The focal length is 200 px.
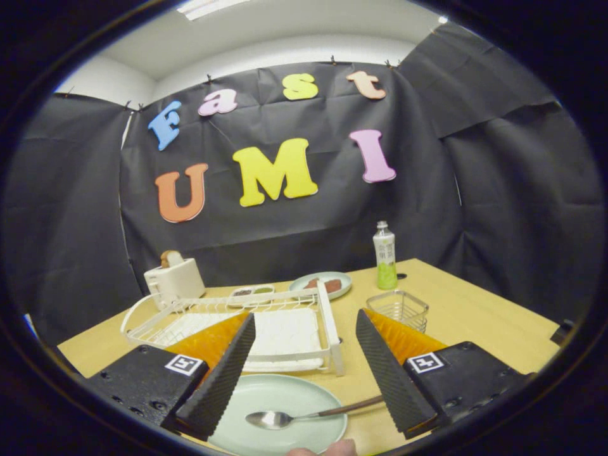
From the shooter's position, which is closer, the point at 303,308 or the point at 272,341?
the point at 272,341

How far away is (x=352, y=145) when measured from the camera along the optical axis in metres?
0.830

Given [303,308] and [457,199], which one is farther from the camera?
[457,199]

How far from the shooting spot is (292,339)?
0.328 metres

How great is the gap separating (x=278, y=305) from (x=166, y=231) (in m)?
0.702

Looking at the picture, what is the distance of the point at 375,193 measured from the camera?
824 millimetres

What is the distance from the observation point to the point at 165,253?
0.564m

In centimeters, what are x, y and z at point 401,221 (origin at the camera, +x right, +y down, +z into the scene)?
(42.4, -3.5, 82.2)

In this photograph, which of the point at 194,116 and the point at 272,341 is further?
the point at 194,116

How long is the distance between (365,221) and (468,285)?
51.9 centimetres

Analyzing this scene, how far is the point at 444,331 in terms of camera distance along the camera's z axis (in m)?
0.249

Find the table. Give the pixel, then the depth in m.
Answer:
(465, 316), 0.264 m

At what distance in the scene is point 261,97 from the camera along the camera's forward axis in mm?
819

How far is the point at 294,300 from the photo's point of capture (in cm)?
48.7

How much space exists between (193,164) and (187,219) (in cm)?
30.1

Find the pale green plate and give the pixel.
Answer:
[282, 394]

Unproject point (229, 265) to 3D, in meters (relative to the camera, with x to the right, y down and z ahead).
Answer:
(-0.323, 0.186, 0.832)

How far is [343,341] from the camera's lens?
0.316 metres

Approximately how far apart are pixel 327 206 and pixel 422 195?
1.487 ft

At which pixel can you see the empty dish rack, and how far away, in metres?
(285, 333), 0.355 metres
